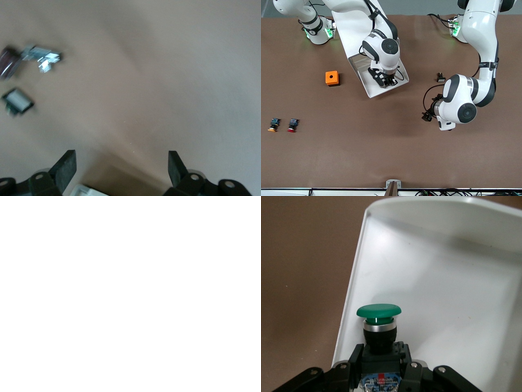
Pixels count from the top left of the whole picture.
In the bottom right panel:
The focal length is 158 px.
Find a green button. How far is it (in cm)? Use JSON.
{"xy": [378, 311], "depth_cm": 12.7}
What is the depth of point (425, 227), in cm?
16.9
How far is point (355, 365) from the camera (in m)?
0.124
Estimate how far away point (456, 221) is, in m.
0.146
